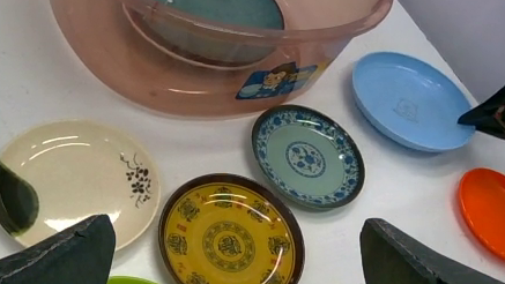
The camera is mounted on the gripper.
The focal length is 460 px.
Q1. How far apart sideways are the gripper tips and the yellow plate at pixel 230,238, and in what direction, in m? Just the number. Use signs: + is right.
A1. -0.017

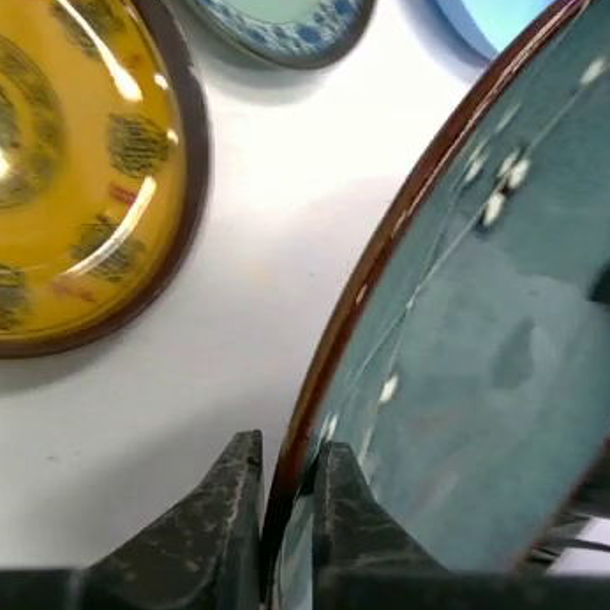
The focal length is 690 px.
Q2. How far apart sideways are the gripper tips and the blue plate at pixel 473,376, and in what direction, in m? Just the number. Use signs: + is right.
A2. 0.049

